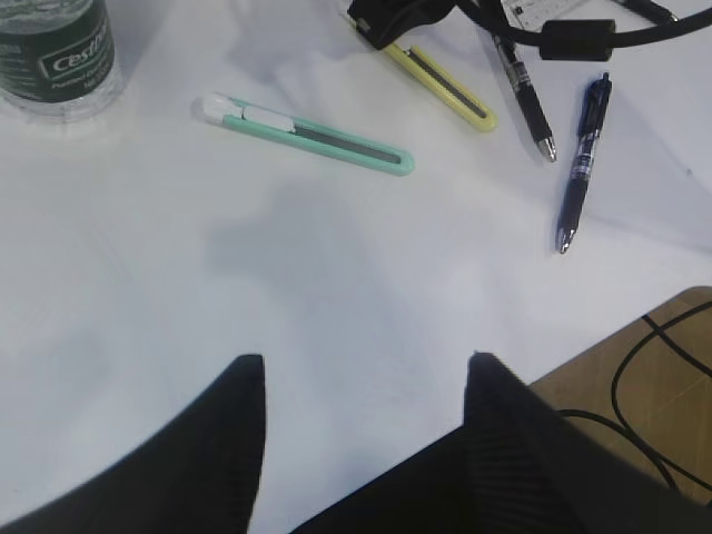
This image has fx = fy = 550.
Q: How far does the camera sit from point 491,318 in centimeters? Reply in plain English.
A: From where the picture was taken, point 491,318 is about 33.3 cm away.
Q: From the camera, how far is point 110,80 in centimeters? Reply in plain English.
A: The scene depth at point 110,80 is 28.1 cm.
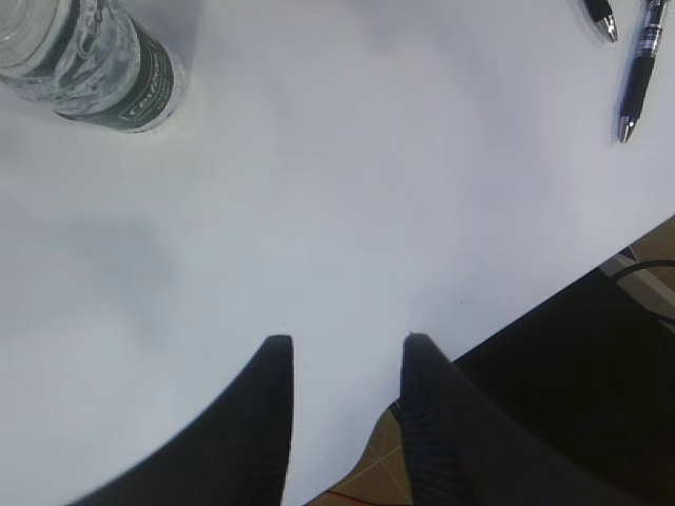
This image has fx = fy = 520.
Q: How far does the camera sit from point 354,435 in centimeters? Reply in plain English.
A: From where the picture was taken, point 354,435 is about 35.7 cm away.
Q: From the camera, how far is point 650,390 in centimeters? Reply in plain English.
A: The scene depth at point 650,390 is 55.2 cm.
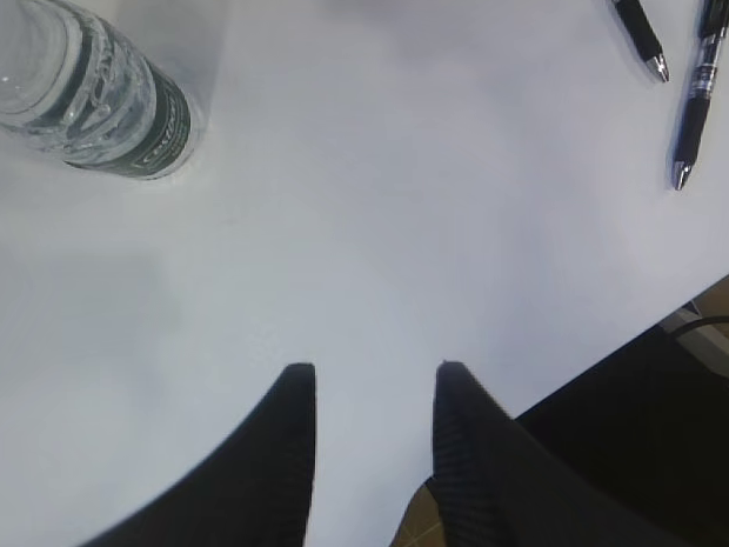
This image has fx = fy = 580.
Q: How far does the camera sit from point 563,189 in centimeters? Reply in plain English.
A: From where the picture was taken, point 563,189 is about 34.8 cm away.
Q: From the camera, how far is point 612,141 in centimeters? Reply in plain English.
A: The scene depth at point 612,141 is 34.7 cm.
